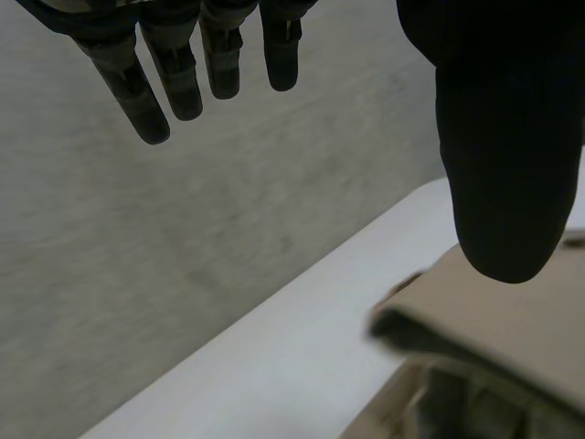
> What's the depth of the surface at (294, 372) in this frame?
About 403 millimeters
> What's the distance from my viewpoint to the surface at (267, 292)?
About 692 millimeters
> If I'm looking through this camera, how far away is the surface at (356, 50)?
About 862 millimeters
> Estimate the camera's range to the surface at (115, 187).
About 575 millimeters
